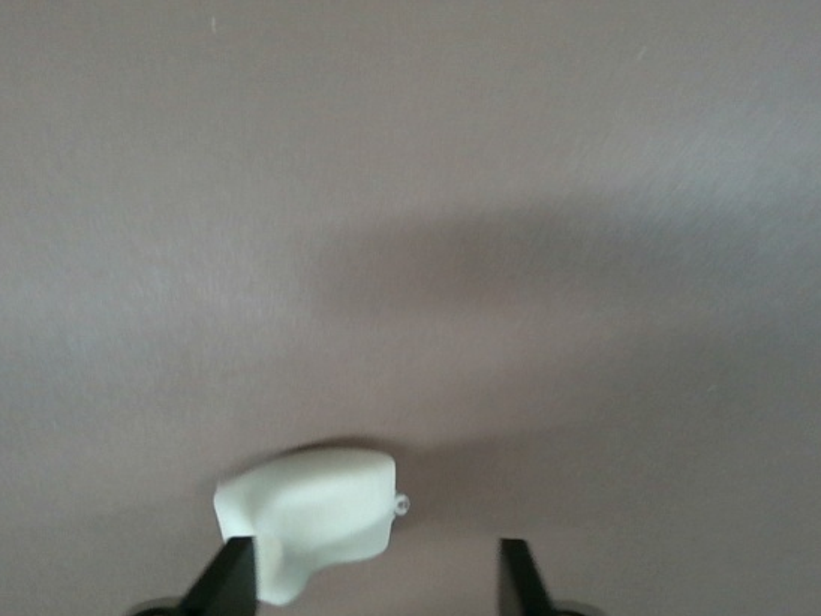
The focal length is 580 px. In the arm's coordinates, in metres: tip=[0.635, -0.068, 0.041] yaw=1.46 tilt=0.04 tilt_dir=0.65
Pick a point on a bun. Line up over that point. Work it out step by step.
Bun: pixel (309, 517)
Spot straight below the gripper: (378, 543)
Gap right in the image ≈ -0.022 m
Gap up in the image ≈ 0.013 m
Image right, in the arm's axes = (cos(yaw), sin(yaw)) = (cos(1.46), sin(1.46)) = (0.111, 0.994)
Image up, in the arm's axes = (-sin(yaw), cos(yaw)) = (-0.994, 0.111)
Move = gap right × image right + gap up × image up = -0.022 × (0.111, 0.994) + 0.013 × (-0.994, 0.111) = (-0.015, -0.020) m
New position = tip + move = (0.635, -0.068) + (-0.015, -0.020) = (0.620, -0.088) m
Length of the move = √((-0.015)² + (-0.020)²) = 0.025 m
Lined up to begin with (within 0.02 m)? 0.025 ≥ 0.02, so no
